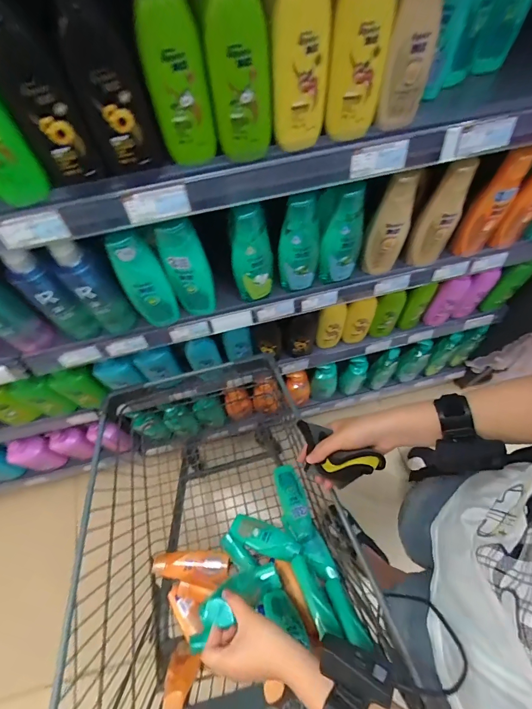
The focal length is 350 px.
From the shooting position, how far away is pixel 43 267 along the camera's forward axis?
52.6cm

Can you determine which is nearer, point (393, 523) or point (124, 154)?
point (124, 154)

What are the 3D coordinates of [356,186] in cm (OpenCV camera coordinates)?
(13.3, -24.7, 51.2)

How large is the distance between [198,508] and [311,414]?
1.987 feet

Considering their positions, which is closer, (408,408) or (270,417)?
(408,408)

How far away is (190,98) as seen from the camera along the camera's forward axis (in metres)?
0.36

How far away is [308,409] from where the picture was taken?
1.32 meters

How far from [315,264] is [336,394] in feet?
2.36

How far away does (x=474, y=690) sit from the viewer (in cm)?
35.4

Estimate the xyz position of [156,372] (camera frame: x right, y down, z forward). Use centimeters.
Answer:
(-27.3, 4.5, 86.5)

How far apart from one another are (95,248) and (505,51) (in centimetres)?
66.7

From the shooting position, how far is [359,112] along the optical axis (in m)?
0.41

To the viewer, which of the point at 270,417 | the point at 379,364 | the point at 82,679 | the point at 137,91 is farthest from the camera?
the point at 270,417

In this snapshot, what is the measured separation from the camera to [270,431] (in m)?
1.18

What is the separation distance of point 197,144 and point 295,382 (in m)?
0.78

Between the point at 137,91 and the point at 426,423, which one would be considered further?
the point at 426,423

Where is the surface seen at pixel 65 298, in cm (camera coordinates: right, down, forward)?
(-33.7, -9.3, 58.2)

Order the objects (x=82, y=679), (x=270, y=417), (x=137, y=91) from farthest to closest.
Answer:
1. (x=270, y=417)
2. (x=82, y=679)
3. (x=137, y=91)

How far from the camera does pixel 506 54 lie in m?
0.50

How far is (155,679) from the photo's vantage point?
70.7cm

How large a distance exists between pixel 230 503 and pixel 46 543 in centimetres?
75.1

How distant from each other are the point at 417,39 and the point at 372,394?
110.3cm

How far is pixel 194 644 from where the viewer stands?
655mm
